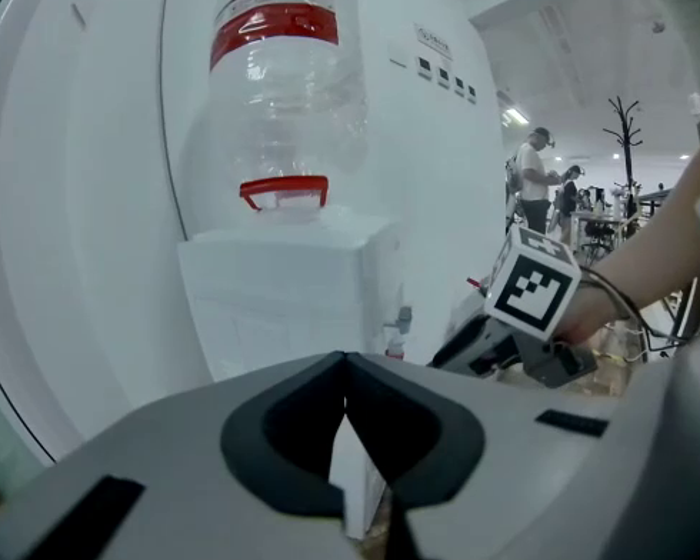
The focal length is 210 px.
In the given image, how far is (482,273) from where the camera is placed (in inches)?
44.32

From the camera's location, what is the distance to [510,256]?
16.2 cm

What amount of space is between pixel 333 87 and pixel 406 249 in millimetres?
607

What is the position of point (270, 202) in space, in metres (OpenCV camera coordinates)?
(-0.096, -0.094, 0.239)

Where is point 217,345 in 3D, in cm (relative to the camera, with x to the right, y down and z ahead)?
(-18.5, 9.8, 27.4)

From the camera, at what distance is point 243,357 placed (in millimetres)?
258

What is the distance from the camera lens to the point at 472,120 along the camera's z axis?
2.695 ft

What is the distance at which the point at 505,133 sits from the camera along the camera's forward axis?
12.860ft

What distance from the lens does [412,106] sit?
618mm

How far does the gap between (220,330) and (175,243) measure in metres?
0.28

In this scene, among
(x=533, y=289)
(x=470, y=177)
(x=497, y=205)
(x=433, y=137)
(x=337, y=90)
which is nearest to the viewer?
(x=533, y=289)

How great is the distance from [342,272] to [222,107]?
0.835ft

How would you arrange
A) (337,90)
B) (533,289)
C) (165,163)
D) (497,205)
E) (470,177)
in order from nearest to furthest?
(533,289), (337,90), (165,163), (470,177), (497,205)

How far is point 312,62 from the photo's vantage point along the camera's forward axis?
16.5 centimetres

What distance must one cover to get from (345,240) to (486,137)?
1.28 m

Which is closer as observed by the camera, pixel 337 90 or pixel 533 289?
pixel 533 289

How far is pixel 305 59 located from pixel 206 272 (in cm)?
27.7

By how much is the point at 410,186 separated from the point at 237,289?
675 mm

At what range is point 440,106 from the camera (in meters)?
0.69

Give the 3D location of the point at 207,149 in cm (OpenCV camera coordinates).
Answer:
(-31.0, -27.9, 35.9)

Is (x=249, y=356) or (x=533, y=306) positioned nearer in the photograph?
(x=533, y=306)

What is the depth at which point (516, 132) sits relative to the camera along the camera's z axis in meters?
3.79

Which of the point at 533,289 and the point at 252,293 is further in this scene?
the point at 252,293
